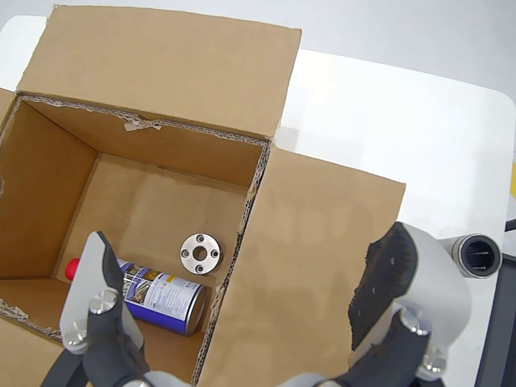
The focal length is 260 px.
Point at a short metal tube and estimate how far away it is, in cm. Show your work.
Position in the image: (473, 254)
Opposite edges: (463, 235), (491, 275)
Apparent size = sqrt((491 - 463)^2 + (275 - 235)^2) = 49 px
True size: about 5.6 cm
Distance = focal length * true size / apparent size = 260 * 5.6 / 49 = 29.7 cm
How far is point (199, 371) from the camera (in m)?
0.220
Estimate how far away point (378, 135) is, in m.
0.401
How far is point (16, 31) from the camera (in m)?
0.504
